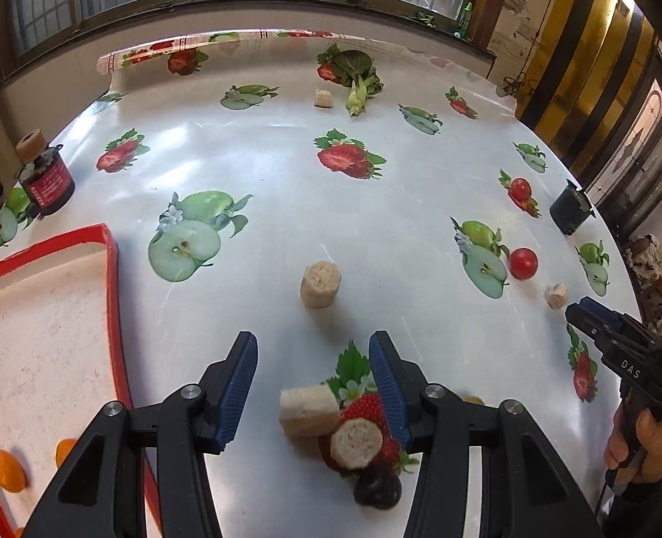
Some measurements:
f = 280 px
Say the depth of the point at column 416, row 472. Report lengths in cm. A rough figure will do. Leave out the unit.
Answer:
14
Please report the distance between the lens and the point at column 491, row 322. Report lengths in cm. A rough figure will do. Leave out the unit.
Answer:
21
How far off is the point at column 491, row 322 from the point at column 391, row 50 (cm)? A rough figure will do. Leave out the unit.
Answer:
47
